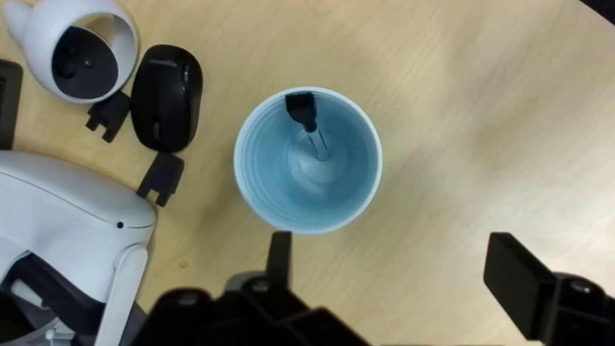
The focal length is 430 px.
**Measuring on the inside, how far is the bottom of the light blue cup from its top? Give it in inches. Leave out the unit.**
4.5

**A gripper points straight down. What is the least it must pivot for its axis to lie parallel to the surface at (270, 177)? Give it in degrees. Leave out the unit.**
4

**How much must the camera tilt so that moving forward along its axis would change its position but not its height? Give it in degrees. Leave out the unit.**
82

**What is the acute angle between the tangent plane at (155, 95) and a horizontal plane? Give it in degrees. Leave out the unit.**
11

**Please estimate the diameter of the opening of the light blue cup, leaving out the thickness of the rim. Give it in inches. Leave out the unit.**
3.5

